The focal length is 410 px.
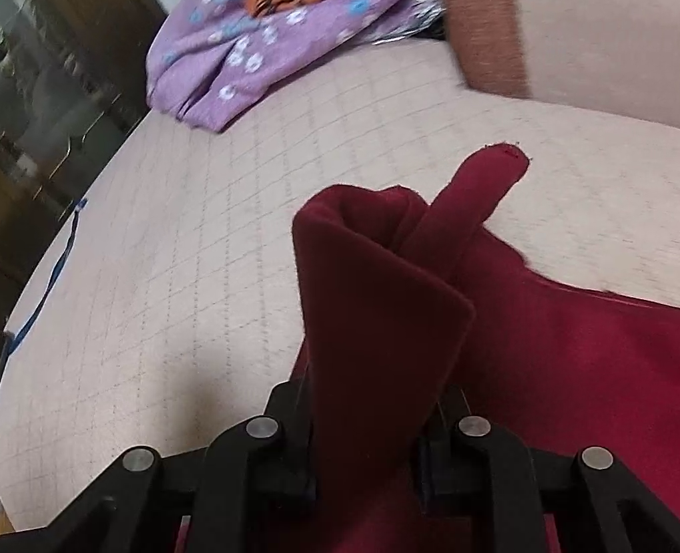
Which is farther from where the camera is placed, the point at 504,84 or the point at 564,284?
the point at 504,84

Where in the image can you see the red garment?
(621,373)

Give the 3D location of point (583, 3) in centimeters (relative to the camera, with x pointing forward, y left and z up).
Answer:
(24.6, -20.8, 23.0)

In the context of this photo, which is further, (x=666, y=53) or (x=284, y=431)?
(x=666, y=53)

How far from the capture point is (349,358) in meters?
0.08

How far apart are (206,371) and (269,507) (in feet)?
0.85

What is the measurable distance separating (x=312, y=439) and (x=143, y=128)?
26.24 inches

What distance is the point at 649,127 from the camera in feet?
0.89

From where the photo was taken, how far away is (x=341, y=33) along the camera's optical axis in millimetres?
403

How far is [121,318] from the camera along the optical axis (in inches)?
15.18

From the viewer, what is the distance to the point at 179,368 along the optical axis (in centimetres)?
32.3

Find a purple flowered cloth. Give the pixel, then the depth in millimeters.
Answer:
[234,52], 443 millimeters

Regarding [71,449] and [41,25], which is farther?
[41,25]

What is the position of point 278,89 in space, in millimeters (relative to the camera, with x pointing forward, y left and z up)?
(461, 77, 226)

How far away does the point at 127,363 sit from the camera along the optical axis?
350mm

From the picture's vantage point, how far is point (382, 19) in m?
0.41

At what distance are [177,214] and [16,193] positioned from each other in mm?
679

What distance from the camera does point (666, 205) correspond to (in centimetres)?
22.9

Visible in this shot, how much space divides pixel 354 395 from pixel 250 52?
18.56 inches
